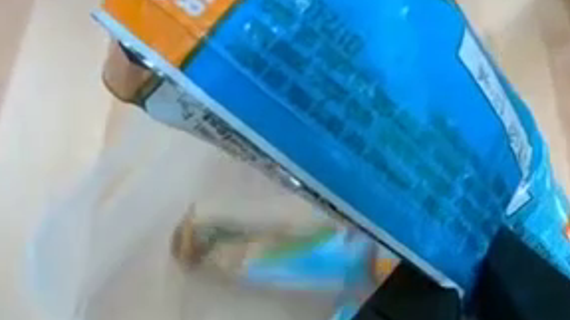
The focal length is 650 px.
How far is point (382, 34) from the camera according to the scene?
7.9cm

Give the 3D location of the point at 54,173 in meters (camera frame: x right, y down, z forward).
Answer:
(-0.099, 0.006, 0.307)

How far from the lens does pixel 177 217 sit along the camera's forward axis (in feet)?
1.013

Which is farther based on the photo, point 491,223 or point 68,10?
point 68,10

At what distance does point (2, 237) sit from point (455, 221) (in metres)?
0.246

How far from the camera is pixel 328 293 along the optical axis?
305 millimetres

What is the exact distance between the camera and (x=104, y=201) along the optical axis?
305 millimetres

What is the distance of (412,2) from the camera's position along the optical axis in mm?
81

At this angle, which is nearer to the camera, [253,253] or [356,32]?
[356,32]

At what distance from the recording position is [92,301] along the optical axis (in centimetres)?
28.4

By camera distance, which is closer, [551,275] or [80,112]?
[551,275]

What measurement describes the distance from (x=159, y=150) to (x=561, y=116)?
0.250m

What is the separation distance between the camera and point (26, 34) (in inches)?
13.28

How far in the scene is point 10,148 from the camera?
12.12 inches

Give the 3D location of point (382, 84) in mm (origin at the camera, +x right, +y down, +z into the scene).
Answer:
(12, -9, 80)

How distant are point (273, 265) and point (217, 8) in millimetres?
221

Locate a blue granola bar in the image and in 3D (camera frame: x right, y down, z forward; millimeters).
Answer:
[350,80], at (8, -10, 78)

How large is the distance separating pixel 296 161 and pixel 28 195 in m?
0.248
